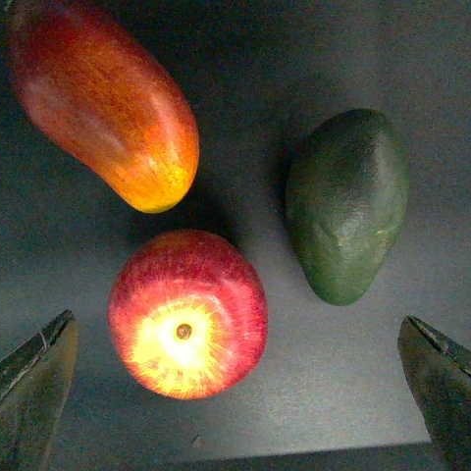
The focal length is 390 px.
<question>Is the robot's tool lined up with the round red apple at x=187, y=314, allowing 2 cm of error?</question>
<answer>Nope.</answer>
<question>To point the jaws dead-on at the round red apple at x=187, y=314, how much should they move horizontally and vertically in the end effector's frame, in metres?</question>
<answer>The alignment correction needed for the round red apple at x=187, y=314 in the tool frame is 0.015 m left and 0.040 m down.</answer>
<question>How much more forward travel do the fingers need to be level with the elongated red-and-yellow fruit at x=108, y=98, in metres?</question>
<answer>The elongated red-and-yellow fruit at x=108, y=98 is 0.103 m ahead.</answer>
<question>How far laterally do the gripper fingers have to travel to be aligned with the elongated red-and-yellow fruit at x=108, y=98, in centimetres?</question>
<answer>Roughly 5.1 cm left for the elongated red-and-yellow fruit at x=108, y=98.</answer>
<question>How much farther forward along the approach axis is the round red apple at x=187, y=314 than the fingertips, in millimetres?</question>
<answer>51 mm more.</answer>
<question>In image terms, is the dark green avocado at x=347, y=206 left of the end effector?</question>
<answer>Nope.</answer>
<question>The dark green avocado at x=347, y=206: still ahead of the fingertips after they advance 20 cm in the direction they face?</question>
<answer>Nope.</answer>
